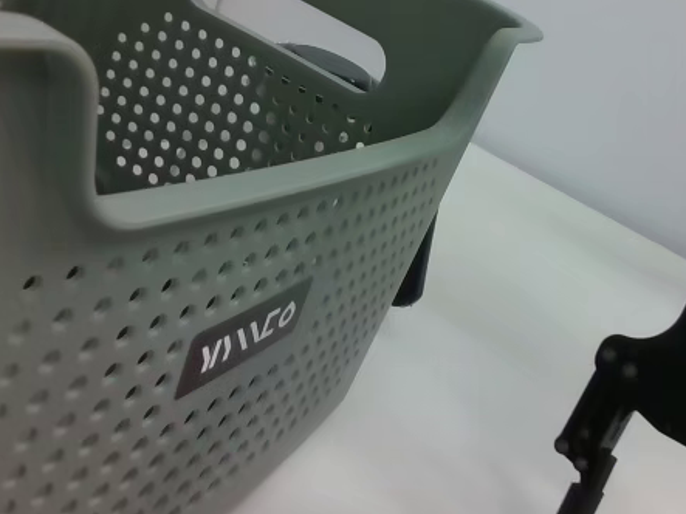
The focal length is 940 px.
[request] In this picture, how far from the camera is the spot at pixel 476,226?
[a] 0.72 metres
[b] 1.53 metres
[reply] [a] 0.72 metres
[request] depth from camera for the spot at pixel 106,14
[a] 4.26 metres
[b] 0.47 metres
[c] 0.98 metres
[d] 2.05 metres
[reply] [b] 0.47 metres
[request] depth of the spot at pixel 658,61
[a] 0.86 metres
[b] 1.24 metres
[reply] [a] 0.86 metres
